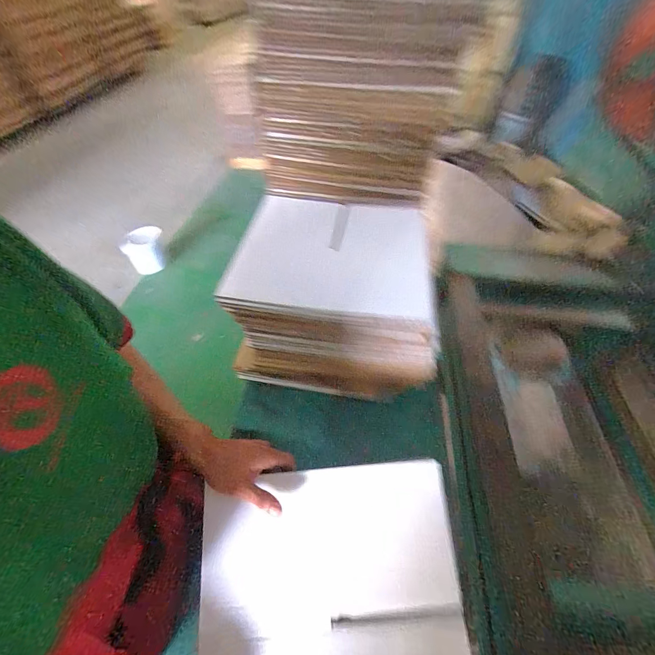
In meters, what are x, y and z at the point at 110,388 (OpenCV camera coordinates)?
(-0.226, 0.063, 0.322)

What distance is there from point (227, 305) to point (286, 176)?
0.322m

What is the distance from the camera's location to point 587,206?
1.563 metres

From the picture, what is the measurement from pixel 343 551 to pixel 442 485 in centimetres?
15.2

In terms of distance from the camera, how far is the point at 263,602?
0.365m

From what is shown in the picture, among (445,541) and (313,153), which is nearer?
(445,541)

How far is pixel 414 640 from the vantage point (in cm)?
35.0

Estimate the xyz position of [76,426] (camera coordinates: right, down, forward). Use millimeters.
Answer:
(-251, 99, 308)

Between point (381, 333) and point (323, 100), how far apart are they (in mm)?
388

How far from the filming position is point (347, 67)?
0.464 m

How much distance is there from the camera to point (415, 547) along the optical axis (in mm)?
390

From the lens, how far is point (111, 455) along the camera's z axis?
32.0cm

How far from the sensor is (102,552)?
0.963 feet

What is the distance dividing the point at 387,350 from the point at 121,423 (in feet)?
1.230

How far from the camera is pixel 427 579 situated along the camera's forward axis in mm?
376

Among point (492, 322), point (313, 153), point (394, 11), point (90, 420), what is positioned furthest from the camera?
point (492, 322)

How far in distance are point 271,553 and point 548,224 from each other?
1.932m

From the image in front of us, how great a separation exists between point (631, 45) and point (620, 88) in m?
0.247

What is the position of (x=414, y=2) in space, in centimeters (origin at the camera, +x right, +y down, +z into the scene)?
(10.2, -38.4, 36.4)

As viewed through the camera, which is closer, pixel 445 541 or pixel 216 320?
pixel 445 541

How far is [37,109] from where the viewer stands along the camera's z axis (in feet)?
5.420

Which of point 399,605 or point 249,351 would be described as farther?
point 249,351

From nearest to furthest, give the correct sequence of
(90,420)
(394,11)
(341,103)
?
(90,420) → (394,11) → (341,103)
